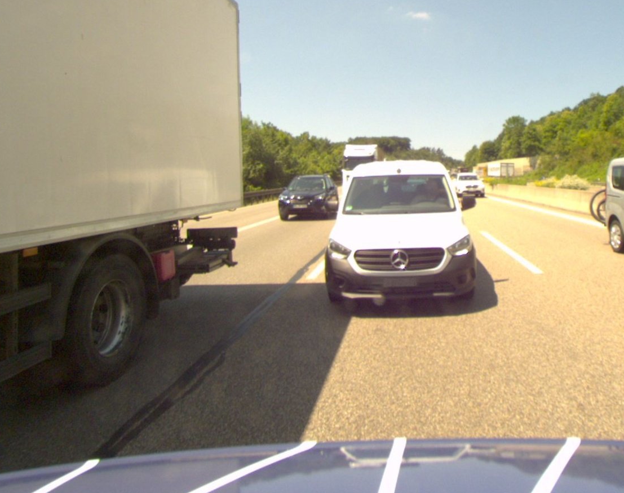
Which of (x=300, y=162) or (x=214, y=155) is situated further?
(x=300, y=162)

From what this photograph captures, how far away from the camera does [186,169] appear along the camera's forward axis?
5.49 m

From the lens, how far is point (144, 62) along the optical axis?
4.65m

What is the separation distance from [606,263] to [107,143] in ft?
26.4

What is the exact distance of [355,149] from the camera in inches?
1518

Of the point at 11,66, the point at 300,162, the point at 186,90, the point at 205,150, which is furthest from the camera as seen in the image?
the point at 300,162

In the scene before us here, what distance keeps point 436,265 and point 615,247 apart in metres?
5.79

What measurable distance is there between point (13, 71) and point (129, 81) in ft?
4.02

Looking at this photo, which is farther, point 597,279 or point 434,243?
point 597,279

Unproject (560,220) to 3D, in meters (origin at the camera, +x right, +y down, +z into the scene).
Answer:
(8.38, -0.83, 16.12)

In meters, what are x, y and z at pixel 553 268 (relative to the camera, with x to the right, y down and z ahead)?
(4.15, 0.39, 8.29)

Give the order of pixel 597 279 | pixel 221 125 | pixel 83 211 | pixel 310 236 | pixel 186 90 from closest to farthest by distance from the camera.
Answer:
pixel 83 211, pixel 186 90, pixel 221 125, pixel 597 279, pixel 310 236

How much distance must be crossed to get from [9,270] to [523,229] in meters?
13.4

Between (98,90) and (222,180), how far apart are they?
250 cm

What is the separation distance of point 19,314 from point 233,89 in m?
4.00

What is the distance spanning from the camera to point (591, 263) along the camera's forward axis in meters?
8.61

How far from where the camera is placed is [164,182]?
16.7ft

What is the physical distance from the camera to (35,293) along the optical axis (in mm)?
3806

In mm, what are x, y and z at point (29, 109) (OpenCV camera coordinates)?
(-1669, -852, 3380)

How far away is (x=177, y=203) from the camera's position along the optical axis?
17.6 ft

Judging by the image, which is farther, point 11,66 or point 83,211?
point 83,211

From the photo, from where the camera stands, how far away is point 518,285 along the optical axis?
7250mm

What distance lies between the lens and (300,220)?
67.6 ft
